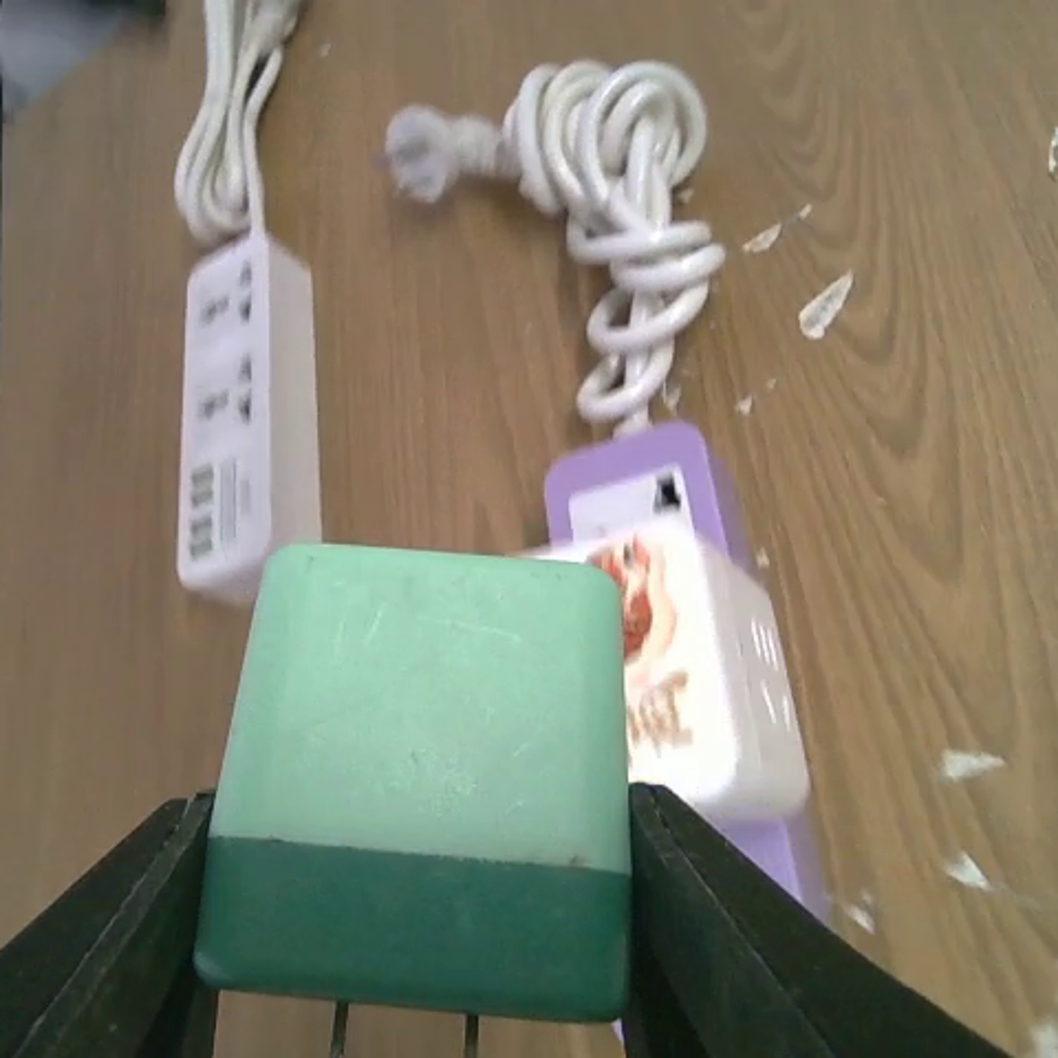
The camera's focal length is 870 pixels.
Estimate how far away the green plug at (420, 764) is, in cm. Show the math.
Real size ≈ 4.5 cm
Edges: (410, 1007), (430, 551)
Size in pixels = √((430 - 410)² + (1007 - 551)²) = 456 px
Distance from the camera = focal length · real size / size in pixels = 870 · 4.5 / 456 = 8.6 cm
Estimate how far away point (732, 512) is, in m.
0.245
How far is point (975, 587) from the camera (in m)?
0.217
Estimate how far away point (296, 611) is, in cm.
9.4
